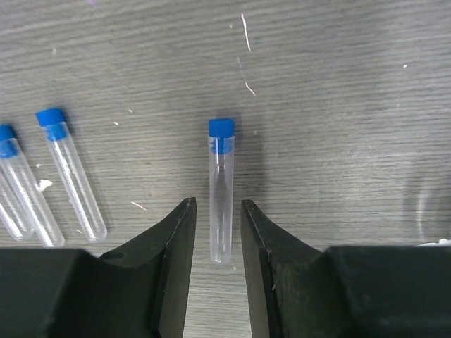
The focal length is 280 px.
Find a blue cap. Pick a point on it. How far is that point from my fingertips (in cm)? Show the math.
Where the fingertips would meet: pixel (217, 205), depth: about 14.9 cm
Blue cap: pixel (220, 127), depth: about 13.7 cm
Forward = object depth - fingertip depth = 13.7 - 14.9 = -1.2 cm
Right of the fingertips: about 0.1 cm
Down from the fingertips: about -4.0 cm
Distance = sqrt(forward^2 + right^2 + down^2) = sqrt((-1.2)^2 + 0.1^2 + (-4.0)^2) = 4.2 cm
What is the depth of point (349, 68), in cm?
13.0
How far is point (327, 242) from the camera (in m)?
0.15
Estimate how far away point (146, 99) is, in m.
0.15
